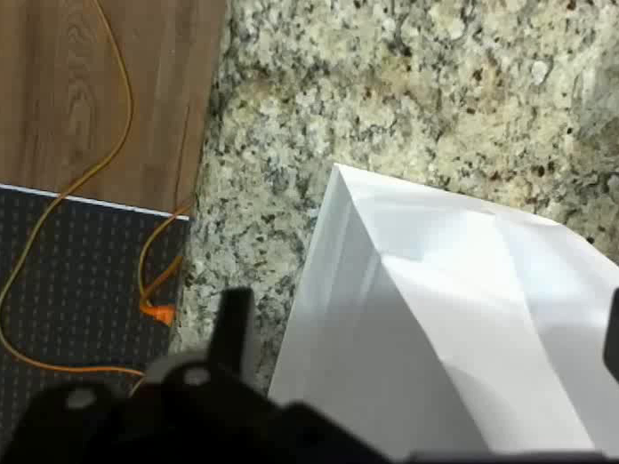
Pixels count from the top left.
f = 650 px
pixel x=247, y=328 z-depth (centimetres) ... 13.8
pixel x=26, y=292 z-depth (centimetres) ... 126.2
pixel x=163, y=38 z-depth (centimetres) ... 118.5
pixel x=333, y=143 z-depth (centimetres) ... 37.9
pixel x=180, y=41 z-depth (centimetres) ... 119.0
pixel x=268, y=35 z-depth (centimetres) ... 35.8
